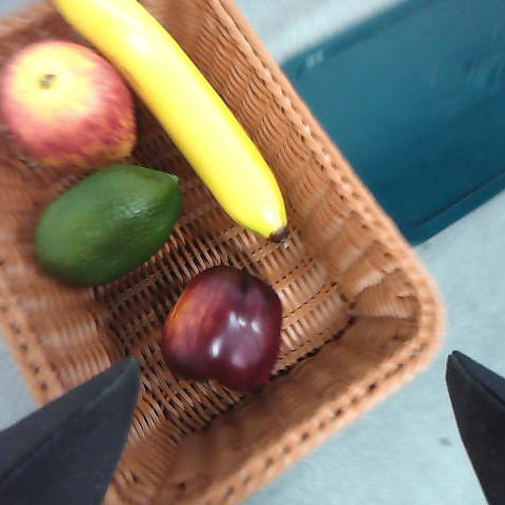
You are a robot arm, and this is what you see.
Judging from the image, how far is the banana at pixel (120, 26) from the brown wicker basket at pixel (361, 302)? In mm, please. Roughly is fine.

210

I'm curious how long the green fruit at pixel (103, 226) is. In mm, please. Roughly is fine.

86

Jaw opening for the green fruit at pixel (103, 226)? In mm, please. Roughly is fine.

53

At what distance from the camera does the brown wicker basket at pixel (361, 302) appear? In mm, please. Roughly is fine.

288

